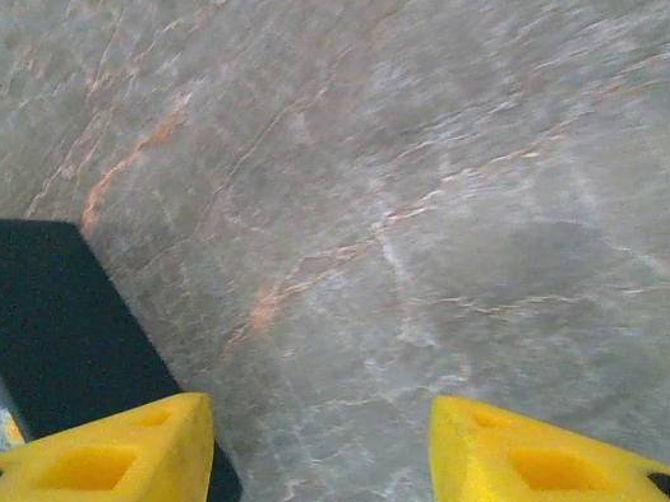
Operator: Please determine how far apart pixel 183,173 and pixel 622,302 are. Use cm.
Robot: 18.3 cm.
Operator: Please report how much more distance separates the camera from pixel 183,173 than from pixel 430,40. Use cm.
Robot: 4.5 cm.
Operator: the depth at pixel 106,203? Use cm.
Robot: 24.8 cm.
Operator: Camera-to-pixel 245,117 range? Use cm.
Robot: 21.5 cm.
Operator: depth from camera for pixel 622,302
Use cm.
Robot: 16.2 cm.
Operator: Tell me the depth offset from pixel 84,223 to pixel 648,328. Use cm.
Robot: -9.4 cm.
